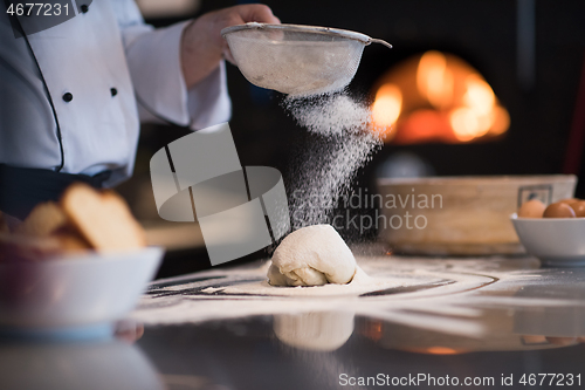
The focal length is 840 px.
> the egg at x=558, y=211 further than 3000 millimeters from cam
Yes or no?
No
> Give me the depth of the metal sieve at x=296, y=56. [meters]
1.213 meters
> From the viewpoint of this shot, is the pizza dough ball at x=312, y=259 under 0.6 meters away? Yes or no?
No
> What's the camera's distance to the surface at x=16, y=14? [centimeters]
127.8 centimeters
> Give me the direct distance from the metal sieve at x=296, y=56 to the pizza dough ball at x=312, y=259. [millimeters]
291 millimeters
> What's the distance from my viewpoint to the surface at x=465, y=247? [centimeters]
155.7 centimeters
